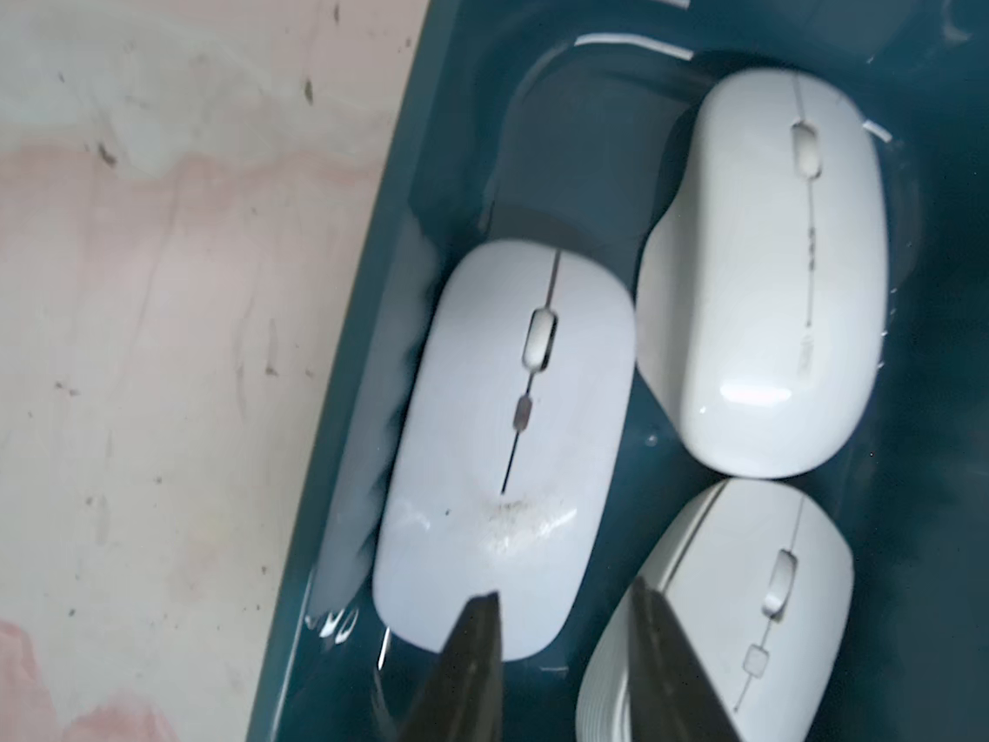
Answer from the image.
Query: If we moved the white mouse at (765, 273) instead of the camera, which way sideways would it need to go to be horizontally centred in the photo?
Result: Left.
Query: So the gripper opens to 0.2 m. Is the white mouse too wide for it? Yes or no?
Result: No.
